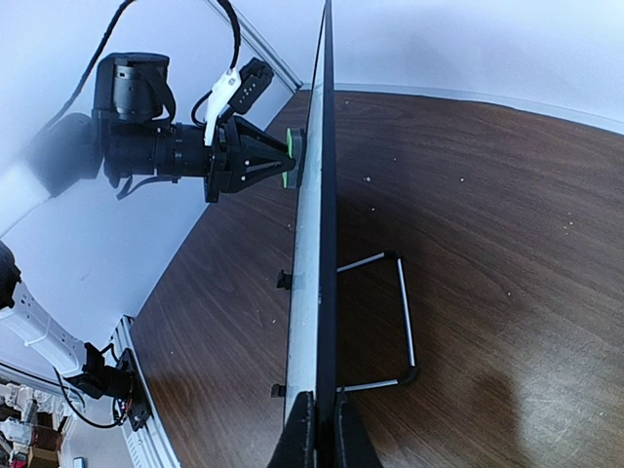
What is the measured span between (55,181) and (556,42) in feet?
1.834

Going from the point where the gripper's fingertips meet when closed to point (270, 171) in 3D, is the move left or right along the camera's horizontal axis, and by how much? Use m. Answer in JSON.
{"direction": "left", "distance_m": 0.053}

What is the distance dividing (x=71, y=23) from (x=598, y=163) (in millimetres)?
886

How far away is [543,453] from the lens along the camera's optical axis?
7.56 inches

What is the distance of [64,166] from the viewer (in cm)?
26.0

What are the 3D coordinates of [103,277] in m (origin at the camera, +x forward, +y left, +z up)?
(0.669, 0.506, -0.107)

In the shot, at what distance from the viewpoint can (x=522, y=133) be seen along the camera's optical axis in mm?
354

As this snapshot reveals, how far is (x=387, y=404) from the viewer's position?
30.1cm

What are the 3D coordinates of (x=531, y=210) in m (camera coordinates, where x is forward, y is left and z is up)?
(0.306, -0.233, 0.024)

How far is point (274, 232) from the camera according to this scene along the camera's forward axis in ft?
1.750

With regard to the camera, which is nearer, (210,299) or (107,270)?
(210,299)

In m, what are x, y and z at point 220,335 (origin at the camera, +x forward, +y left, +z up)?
(0.489, 0.151, -0.163)

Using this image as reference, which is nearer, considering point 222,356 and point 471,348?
point 471,348

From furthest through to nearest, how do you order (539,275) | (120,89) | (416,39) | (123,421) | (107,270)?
1. (107,270)
2. (123,421)
3. (416,39)
4. (539,275)
5. (120,89)

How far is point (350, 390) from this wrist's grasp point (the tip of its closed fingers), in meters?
0.265

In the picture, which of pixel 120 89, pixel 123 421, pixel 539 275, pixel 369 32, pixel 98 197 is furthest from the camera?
pixel 98 197

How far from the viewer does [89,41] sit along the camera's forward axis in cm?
47.6

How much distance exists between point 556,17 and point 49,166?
1.793 ft

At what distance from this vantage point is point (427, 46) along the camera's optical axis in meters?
0.412

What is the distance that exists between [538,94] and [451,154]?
152 mm

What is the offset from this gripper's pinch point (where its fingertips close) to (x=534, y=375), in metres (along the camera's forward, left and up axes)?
(0.141, -0.194, -0.075)

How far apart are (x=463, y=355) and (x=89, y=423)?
2.509ft

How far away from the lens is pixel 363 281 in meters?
0.392

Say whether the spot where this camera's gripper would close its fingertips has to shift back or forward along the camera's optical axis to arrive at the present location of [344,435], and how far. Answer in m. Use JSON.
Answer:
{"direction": "back", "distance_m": 0.025}

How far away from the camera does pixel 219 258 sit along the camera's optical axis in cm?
58.8

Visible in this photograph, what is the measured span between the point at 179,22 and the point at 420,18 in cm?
51.5

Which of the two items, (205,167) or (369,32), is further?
(369,32)
